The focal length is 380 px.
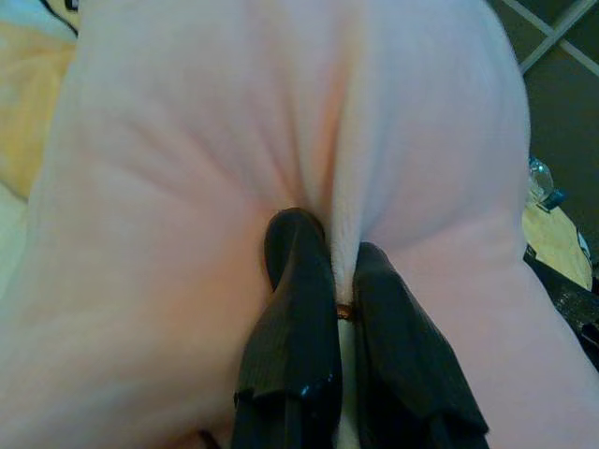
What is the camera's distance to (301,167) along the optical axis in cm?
10.2

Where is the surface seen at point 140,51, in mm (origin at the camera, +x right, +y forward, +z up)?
(-46, 107, 49)

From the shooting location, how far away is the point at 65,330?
84 millimetres

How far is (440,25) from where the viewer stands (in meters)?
0.113

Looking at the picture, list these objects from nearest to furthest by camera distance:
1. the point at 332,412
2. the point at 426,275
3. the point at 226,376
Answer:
the point at 332,412 → the point at 226,376 → the point at 426,275

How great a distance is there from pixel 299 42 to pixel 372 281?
0.066m

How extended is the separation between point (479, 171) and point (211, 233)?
0.286ft

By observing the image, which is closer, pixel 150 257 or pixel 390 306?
pixel 390 306

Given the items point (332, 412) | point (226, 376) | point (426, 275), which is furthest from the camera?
point (426, 275)

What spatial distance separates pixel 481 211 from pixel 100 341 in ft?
0.389

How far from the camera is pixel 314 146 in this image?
0.100 metres

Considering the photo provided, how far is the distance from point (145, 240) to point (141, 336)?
0.081 feet

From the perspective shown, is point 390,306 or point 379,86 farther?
point 379,86

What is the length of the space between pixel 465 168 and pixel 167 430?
10.9 cm

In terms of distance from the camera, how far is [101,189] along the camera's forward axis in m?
0.099

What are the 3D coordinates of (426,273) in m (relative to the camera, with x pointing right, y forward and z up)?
(0.039, 0.120, -0.015)

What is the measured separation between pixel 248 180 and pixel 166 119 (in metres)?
0.028

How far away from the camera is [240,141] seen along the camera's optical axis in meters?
0.105

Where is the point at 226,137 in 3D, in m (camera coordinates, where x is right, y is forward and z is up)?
(-0.021, 0.105, 0.024)

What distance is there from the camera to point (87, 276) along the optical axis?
9.1 centimetres

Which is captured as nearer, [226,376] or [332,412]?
[332,412]

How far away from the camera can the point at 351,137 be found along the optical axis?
3.75 inches

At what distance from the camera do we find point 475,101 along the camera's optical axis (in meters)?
0.119
